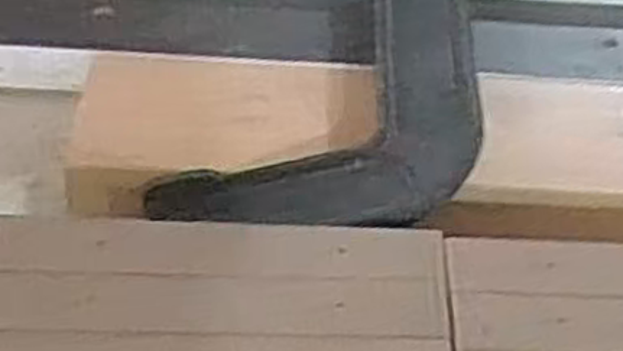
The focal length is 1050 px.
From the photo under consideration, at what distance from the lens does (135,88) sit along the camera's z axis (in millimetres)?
533

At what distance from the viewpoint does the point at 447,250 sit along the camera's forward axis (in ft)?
1.366

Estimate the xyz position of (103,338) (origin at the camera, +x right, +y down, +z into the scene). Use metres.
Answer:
(-0.076, 0.060, 0.387)

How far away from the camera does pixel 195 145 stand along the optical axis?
1.678ft

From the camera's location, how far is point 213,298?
0.398 metres

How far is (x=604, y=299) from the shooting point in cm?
40.3

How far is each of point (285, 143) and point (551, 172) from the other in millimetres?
135

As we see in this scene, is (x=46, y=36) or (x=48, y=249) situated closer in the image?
(x=48, y=249)

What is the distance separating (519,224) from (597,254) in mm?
96

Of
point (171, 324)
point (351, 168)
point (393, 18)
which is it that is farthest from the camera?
point (393, 18)

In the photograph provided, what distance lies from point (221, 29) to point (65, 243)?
0.196m

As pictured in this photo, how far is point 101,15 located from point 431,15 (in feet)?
0.587

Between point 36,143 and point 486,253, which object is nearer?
point 486,253

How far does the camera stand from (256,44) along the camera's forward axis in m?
0.566

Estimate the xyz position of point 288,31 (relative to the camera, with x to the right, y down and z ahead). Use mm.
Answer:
(-12, -78, 571)

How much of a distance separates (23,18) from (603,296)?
339mm

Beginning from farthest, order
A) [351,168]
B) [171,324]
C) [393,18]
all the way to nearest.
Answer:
[393,18], [351,168], [171,324]

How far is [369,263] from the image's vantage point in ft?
1.349

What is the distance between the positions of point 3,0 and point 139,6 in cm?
7.1

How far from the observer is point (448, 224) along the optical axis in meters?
0.518

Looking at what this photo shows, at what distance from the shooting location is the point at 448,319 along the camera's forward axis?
1.291 feet

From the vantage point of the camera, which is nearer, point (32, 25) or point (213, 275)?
point (213, 275)

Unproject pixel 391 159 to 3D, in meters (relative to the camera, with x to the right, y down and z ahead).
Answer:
(0.036, -0.007, 0.471)
